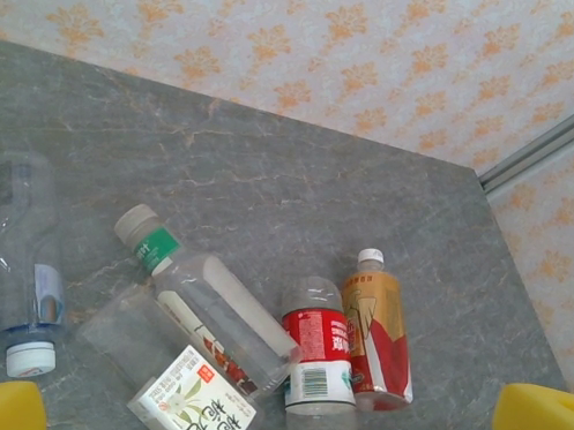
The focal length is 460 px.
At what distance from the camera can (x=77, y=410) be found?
34.1 centimetres

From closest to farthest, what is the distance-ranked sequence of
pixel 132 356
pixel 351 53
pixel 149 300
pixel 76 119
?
pixel 132 356 → pixel 149 300 → pixel 76 119 → pixel 351 53

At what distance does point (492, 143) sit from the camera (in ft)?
2.735

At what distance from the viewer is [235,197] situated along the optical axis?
1.768 feet

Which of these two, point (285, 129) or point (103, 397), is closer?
point (103, 397)

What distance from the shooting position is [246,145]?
59.4cm

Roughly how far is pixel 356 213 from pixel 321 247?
0.319 feet

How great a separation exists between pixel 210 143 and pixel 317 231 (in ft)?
0.568

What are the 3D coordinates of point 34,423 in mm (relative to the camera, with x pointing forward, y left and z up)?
(87, 51, -42)

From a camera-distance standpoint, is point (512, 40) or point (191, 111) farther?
point (512, 40)

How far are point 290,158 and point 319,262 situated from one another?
0.510 ft

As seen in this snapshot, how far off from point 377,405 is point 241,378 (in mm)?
161

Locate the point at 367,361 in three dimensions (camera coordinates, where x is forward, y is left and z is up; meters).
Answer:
(0.445, -0.079, -0.144)

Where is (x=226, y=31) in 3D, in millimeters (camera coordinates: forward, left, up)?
(537, 71, 214)

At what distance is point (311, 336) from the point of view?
0.434 metres

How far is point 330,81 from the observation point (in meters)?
0.634

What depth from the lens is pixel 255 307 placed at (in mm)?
405

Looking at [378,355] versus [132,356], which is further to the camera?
[378,355]

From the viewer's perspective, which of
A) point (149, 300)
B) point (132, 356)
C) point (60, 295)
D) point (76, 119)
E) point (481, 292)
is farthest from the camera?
point (481, 292)

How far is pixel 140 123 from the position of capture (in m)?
0.519

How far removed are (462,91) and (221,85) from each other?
364 millimetres

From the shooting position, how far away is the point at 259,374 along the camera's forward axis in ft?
1.230

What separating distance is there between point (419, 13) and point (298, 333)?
0.409 metres
